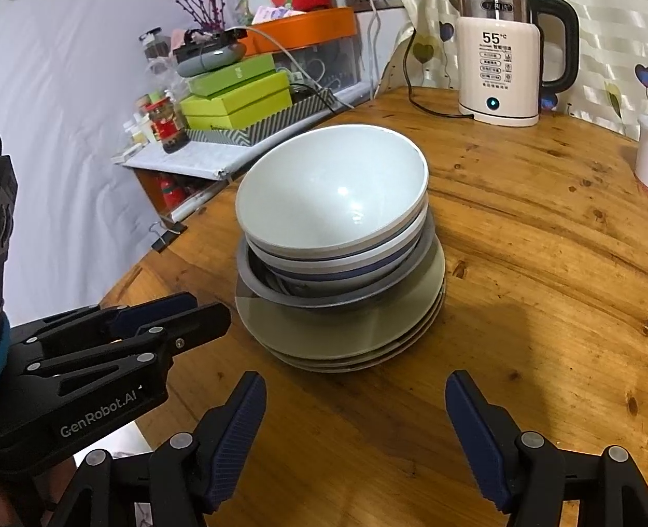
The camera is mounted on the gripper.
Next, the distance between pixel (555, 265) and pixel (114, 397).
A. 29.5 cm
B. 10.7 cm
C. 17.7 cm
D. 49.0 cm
A.

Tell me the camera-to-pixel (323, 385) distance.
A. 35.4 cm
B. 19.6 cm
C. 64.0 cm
B.

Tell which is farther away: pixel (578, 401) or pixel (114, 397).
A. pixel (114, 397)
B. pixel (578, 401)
B.

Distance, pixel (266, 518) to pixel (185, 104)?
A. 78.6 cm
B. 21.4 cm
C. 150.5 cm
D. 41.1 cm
A.

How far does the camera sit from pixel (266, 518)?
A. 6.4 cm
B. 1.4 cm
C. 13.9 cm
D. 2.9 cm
C.

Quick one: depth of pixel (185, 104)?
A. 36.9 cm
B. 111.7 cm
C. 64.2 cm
C.

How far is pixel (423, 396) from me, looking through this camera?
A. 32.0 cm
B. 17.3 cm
B.

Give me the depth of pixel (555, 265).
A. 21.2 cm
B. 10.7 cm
A.

